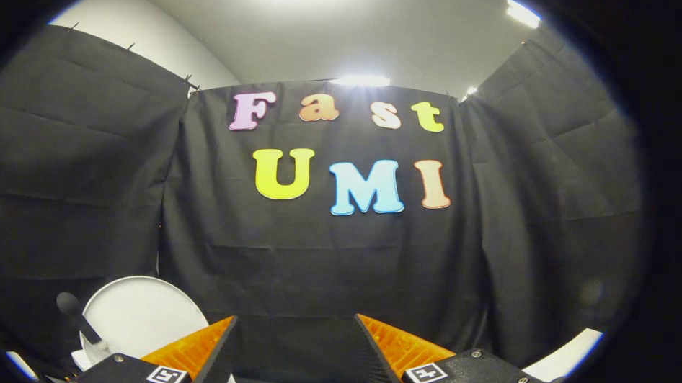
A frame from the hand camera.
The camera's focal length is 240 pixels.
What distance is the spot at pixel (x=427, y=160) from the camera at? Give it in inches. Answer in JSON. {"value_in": 50.0}
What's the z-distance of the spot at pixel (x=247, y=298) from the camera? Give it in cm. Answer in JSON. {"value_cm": 92.9}
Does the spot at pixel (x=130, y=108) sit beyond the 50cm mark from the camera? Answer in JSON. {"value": true}
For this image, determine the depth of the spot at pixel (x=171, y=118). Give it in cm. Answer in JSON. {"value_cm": 114.3}
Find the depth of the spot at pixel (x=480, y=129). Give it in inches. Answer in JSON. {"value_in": 47.6}
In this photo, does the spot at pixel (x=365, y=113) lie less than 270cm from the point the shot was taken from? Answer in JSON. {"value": true}
